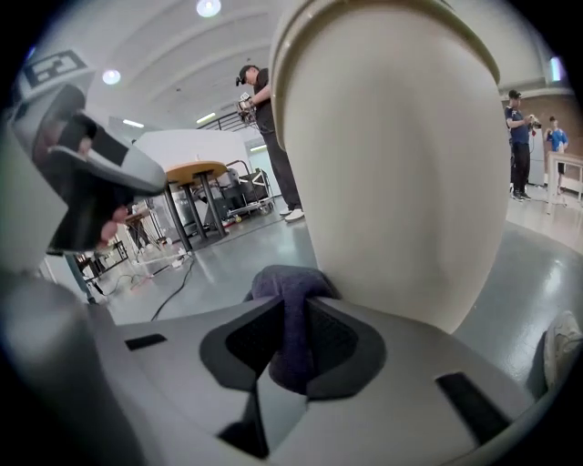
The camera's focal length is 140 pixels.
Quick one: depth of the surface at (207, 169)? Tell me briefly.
Estimated at 118 cm.
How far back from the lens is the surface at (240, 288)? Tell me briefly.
It's roughly 50 cm from the lens.
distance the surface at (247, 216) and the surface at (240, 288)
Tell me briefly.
Roughly 202 cm in a straight line.
